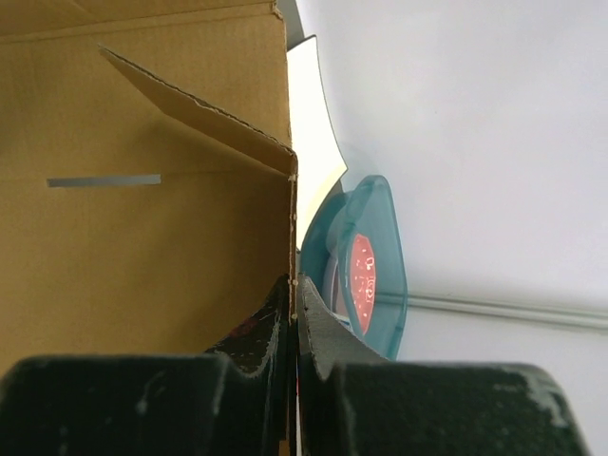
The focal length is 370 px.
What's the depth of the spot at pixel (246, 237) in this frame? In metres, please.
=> 0.161 m.
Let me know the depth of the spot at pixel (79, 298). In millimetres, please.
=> 171 mm.
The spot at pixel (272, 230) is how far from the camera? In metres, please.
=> 0.160 m.
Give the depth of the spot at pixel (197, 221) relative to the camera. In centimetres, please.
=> 16.3 cm.
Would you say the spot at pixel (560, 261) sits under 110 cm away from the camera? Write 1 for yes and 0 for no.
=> 1
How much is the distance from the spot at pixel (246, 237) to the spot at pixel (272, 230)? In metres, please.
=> 0.012 m.
